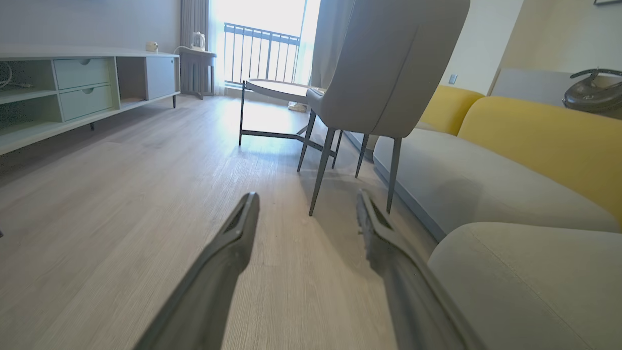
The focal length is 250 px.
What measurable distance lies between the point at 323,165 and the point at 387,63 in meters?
0.48

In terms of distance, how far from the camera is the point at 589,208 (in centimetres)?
80.0

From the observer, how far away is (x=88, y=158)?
1.26 m

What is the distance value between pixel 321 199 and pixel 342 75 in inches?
24.21

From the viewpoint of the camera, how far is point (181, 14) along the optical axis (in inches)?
115.35

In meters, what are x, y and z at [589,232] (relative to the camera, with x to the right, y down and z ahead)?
(0.746, 0.155, 0.617)

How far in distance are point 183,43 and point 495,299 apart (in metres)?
3.77

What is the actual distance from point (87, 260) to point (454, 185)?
1.26 m

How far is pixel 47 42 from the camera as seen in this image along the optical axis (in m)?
1.37

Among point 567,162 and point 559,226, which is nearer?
point 559,226

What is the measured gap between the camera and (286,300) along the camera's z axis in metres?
0.71

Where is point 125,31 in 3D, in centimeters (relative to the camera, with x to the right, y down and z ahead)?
(-159.4, -123.2, 203.0)

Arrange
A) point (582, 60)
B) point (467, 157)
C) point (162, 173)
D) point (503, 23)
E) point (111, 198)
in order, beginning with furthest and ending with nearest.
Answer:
point (503, 23) > point (582, 60) > point (162, 173) > point (467, 157) > point (111, 198)

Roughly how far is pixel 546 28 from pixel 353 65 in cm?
210.2

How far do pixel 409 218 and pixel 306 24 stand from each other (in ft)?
10.17

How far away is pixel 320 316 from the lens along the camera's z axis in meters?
0.68

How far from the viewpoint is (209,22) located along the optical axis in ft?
9.78

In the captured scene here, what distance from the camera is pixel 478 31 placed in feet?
6.70

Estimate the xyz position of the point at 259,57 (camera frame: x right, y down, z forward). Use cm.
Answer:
(-73.6, -167.1, 343.0)

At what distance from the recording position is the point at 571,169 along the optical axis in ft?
3.36

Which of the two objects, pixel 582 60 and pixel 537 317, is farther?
pixel 582 60

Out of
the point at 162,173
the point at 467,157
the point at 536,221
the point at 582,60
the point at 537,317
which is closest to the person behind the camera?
the point at 537,317

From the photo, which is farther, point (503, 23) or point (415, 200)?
point (503, 23)
